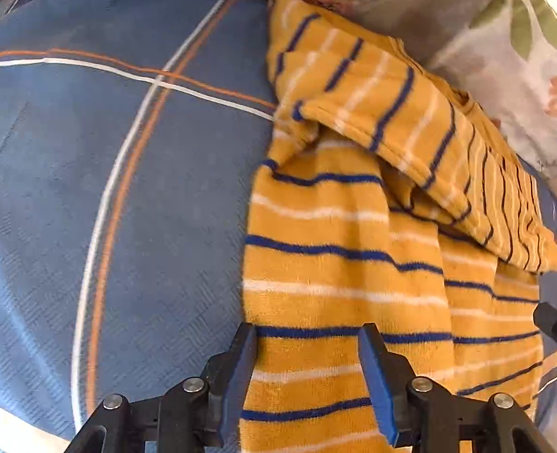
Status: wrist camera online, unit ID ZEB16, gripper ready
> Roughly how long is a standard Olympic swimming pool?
50 metres
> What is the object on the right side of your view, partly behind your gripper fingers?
It is a yellow-orange garment with dark blue and white stripes.
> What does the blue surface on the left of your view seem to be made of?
Woven fabric
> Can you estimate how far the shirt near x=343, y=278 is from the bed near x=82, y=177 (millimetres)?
roughly 141mm
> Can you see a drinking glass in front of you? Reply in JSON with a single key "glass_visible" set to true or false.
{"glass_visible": false}
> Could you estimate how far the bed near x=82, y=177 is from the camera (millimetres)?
That's 113mm.
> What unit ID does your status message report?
ZEB16
